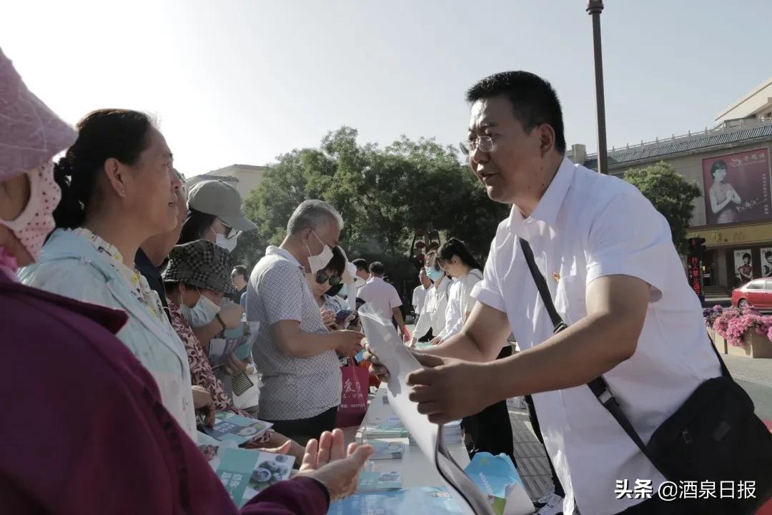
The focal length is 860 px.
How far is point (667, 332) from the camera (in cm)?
210.3
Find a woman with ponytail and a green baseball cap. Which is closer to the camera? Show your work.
Woman with ponytail: at (112, 236), depth ≈ 202.6 cm
Green baseball cap: at (219, 203), depth ≈ 332.4 cm
Compare the depths: 202.6 < 332.4
Closer: woman with ponytail
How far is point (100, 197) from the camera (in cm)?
203.7
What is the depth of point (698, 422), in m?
2.03
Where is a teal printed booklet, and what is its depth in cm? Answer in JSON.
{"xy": [246, 469], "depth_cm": 212.5}
